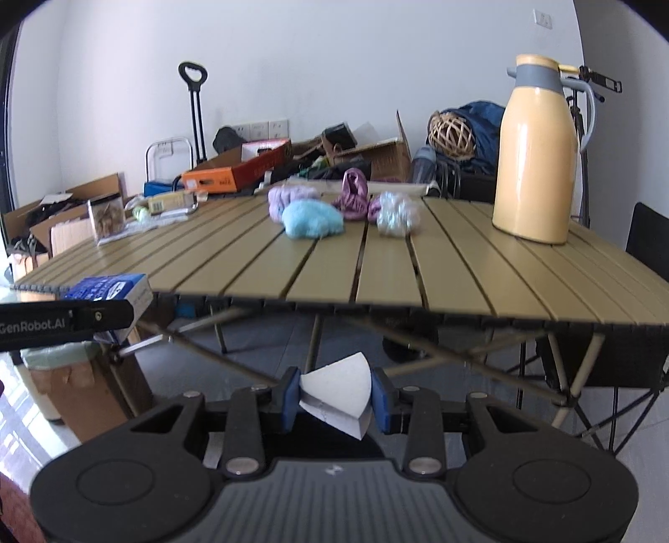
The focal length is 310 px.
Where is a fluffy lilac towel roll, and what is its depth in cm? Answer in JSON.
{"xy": [279, 196], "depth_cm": 45.6}
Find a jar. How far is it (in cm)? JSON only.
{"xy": [105, 210], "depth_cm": 50.6}
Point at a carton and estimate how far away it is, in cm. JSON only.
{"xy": [389, 155], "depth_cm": 82.0}
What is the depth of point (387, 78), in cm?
100.4
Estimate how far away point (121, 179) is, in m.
1.304
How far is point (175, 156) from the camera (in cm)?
124.3
